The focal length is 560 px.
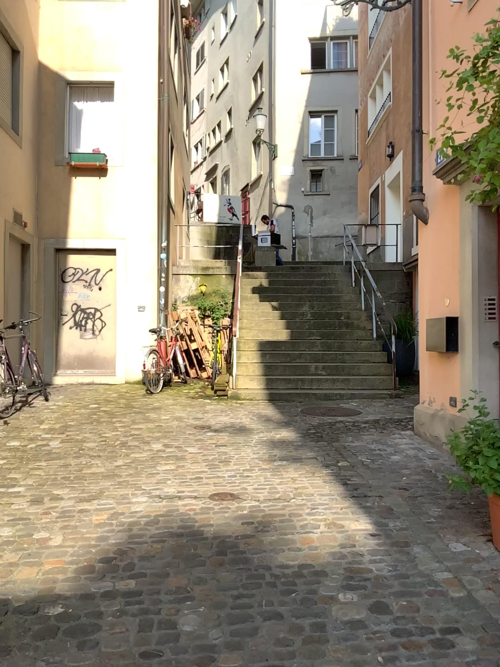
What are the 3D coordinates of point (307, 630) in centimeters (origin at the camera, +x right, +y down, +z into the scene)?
(22, 115, 213)

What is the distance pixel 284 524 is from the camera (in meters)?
3.14

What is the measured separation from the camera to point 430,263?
16.0 ft

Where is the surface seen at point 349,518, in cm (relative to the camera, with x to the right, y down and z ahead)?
(56, 107, 319)

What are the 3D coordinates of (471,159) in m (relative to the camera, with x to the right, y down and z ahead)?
(1.12, -0.88, 2.82)

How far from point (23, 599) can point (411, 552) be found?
182 cm

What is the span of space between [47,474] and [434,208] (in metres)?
3.74

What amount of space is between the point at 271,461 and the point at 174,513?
1186mm

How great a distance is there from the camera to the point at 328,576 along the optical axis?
2537 mm

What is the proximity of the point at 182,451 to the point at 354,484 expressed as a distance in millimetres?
1562

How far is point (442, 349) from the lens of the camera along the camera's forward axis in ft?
15.3

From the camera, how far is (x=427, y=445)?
4.66 m

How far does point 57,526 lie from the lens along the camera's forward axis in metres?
3.15

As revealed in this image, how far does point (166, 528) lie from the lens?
10.2 ft

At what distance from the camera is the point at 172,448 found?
4746 mm

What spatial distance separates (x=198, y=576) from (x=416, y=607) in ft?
3.17

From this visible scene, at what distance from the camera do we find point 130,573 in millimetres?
2604
